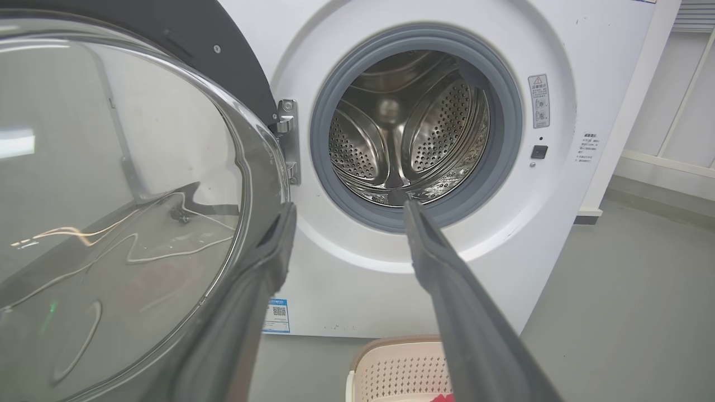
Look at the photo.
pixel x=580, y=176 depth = 17.4 in
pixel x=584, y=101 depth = 15.5 in
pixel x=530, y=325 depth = 27.5 in
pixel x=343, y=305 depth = 22.8 in
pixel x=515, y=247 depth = 19.9 in
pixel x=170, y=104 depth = 8.6 in
